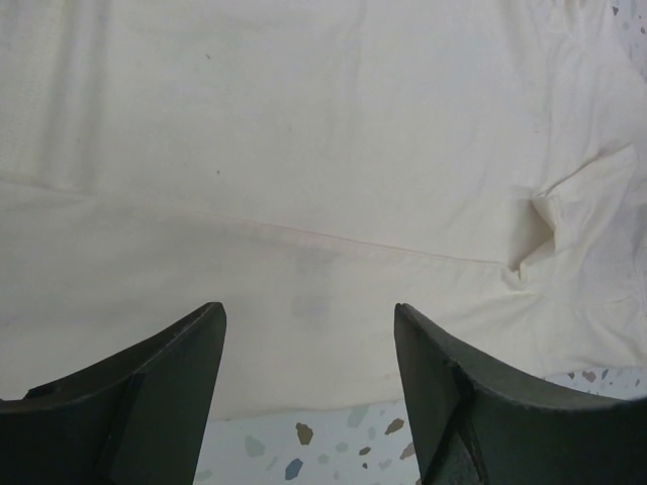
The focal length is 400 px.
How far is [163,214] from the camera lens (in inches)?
8.75

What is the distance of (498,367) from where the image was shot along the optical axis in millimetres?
87

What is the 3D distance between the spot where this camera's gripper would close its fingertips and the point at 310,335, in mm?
131

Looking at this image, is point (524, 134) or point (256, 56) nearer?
point (256, 56)

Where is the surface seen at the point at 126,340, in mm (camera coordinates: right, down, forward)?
(-114, 53, 219)

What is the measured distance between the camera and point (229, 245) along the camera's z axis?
242 mm

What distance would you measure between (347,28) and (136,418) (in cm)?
26.8

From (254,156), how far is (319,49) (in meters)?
0.086

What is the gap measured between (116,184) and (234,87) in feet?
0.288

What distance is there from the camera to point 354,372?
11.56 inches

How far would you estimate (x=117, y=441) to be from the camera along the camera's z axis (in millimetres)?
71

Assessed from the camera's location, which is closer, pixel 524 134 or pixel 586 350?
pixel 524 134

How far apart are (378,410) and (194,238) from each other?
0.194 metres

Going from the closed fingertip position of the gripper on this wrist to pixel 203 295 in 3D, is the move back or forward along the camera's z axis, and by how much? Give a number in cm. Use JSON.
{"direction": "forward", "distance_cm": 8.8}

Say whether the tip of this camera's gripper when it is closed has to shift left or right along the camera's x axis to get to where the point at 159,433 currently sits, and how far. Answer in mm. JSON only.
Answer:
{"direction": "left", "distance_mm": 31}

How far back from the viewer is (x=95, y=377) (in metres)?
0.079

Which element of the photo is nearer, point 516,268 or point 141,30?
point 141,30

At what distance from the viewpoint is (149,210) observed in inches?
8.61

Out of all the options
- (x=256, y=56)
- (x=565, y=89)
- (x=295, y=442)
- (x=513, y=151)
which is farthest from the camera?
(x=565, y=89)

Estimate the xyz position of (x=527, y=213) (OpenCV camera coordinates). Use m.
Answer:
(0.187, -0.031, 0.372)

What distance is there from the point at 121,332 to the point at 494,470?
21.0 centimetres

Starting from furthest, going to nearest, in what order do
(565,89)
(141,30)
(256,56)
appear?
1. (565,89)
2. (256,56)
3. (141,30)

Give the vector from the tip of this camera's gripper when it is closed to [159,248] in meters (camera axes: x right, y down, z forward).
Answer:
(-0.089, -0.023, 0.074)

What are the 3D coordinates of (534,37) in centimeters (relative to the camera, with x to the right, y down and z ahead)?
(18.8, -19.1, 35.8)

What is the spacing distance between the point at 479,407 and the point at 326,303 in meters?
0.212

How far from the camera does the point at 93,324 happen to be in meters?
0.211

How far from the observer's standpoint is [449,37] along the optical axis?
1.018 feet
